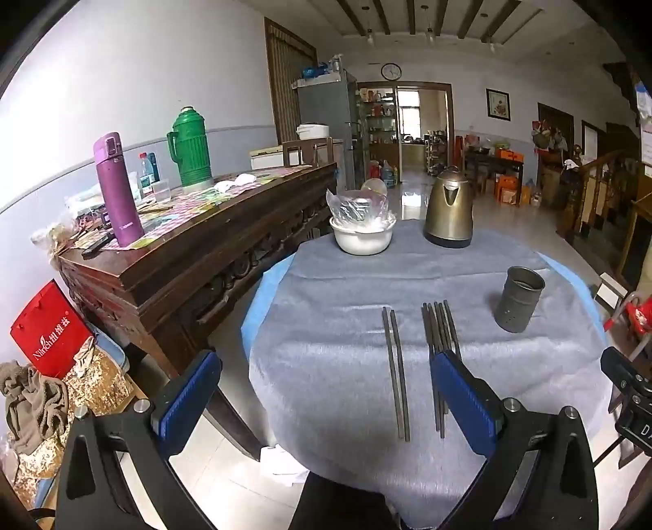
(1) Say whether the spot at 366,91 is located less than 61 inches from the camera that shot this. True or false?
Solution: false
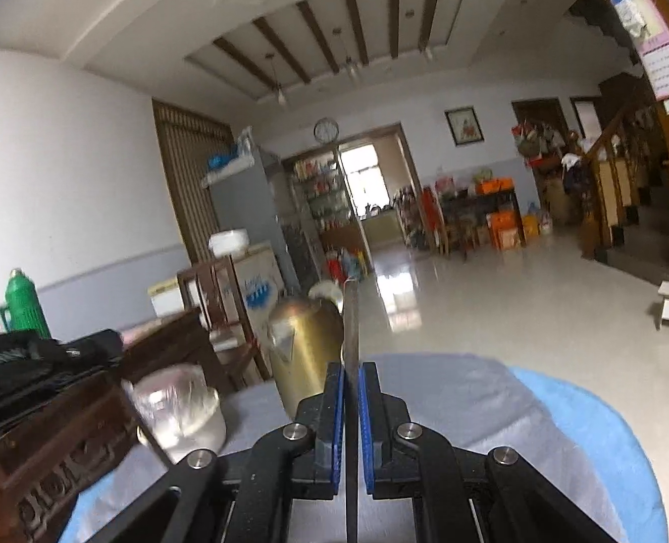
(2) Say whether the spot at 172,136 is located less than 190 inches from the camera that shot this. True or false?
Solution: true
